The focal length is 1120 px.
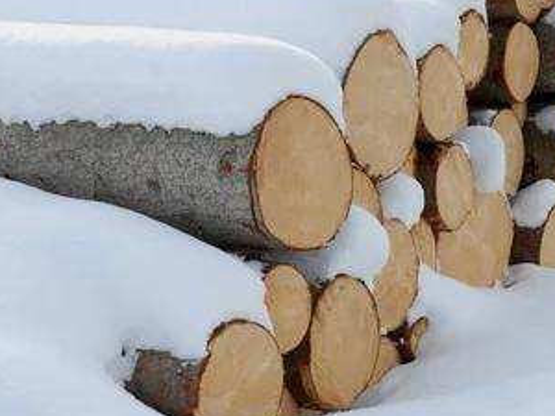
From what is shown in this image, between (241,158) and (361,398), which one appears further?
(361,398)

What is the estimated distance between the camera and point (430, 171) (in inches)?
121

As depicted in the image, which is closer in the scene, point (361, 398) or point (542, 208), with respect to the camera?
point (361, 398)

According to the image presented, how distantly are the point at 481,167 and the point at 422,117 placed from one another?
0.43m

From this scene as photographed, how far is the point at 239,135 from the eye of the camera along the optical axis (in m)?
2.22

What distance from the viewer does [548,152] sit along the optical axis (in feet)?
12.0

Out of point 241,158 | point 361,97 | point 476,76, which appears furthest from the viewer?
point 476,76

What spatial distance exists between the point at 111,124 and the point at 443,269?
127 cm

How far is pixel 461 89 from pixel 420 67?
22 centimetres

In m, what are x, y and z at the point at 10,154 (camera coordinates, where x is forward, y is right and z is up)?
(2.50, -0.60, 0.12)

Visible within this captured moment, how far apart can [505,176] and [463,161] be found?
490 millimetres

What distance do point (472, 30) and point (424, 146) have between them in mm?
384

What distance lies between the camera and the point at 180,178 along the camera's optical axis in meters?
2.31

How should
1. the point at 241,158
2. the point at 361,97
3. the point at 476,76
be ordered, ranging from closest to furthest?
the point at 241,158, the point at 361,97, the point at 476,76

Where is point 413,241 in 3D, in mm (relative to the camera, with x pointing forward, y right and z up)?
(2962, 360, -88)

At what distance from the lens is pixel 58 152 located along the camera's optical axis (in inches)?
96.0

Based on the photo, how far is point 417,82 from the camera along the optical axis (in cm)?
282

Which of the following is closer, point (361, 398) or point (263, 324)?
point (263, 324)

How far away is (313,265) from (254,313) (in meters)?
0.30

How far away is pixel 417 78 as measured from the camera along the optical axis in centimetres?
283

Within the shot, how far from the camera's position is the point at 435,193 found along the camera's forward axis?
3070 millimetres

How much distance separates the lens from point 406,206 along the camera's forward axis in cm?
287

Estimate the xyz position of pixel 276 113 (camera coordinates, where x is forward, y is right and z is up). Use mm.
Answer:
(2245, -2, 190)
